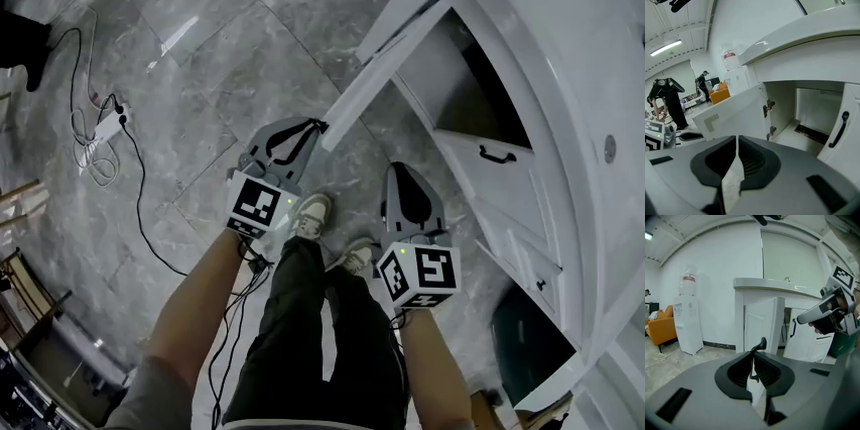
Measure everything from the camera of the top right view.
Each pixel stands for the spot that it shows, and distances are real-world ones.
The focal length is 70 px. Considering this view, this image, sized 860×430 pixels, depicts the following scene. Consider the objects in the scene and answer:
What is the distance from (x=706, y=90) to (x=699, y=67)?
1.383 m

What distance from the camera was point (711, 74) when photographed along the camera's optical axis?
3.043m

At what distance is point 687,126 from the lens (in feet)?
4.370

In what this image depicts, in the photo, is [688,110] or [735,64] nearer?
[735,64]

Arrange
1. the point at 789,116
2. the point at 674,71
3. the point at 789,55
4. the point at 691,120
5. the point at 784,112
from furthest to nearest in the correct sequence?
the point at 674,71, the point at 691,120, the point at 789,116, the point at 784,112, the point at 789,55

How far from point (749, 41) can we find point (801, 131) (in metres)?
1.135

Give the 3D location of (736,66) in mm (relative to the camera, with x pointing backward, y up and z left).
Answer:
(-1048, 665, 240)

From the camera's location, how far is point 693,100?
292.5 cm

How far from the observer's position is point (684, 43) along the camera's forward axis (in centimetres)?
139.0

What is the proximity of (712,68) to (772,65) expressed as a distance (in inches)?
154.01

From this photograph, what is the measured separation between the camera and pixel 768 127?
1.330 ft

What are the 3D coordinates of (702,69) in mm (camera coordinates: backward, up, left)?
(-2739, 1889, 2410)

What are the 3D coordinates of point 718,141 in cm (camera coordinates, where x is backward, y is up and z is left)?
(-8.6, -4.7, 4.5)

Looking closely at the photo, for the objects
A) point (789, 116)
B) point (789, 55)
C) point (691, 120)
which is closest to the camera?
point (789, 55)

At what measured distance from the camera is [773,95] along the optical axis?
0.386m

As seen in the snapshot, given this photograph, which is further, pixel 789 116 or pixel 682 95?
pixel 682 95

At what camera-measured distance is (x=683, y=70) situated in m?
2.300

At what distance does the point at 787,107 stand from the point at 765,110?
276 mm

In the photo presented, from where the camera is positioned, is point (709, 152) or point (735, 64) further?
point (735, 64)

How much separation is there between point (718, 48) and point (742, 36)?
1.295 meters

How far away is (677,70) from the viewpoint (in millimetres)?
2102

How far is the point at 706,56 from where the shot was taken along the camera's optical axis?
2629 millimetres

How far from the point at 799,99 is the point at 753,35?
882mm
